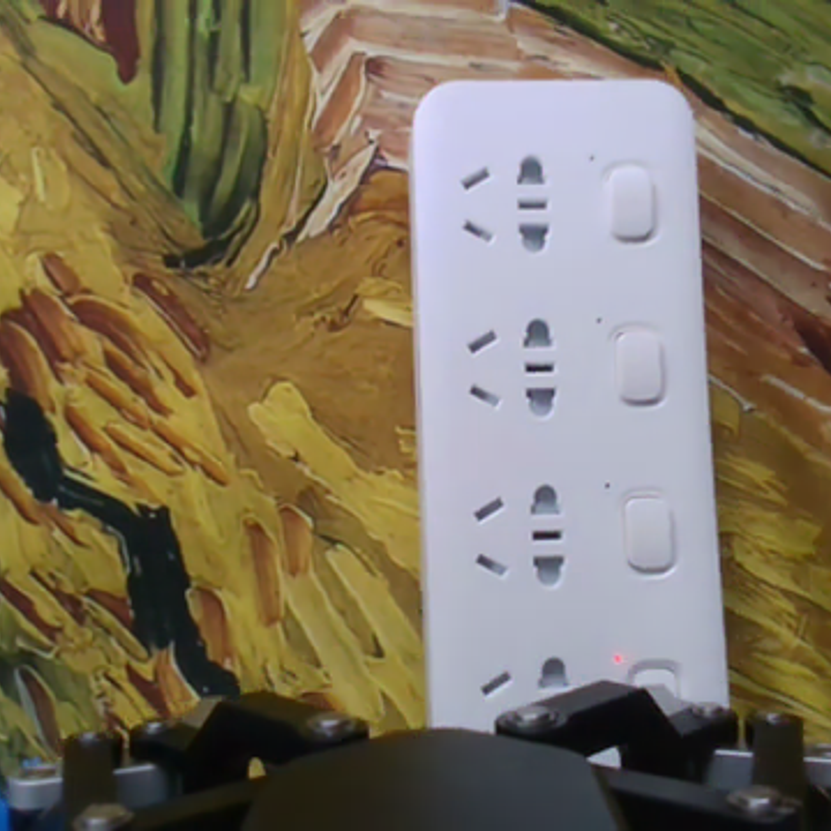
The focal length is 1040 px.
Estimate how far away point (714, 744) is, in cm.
14.9
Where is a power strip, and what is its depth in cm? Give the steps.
Location: (564, 382)
Edges: (421, 407), (707, 394)
Size in pixels = √((707 - 421)² + (407 - 394)²) = 286 px
Actual size ≈ 7.2 cm
Depth = focal length · actual size / size in pixels = 1040 · 7.2 / 286 = 26.2 cm
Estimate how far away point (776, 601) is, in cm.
28.7
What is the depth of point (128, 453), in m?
0.276
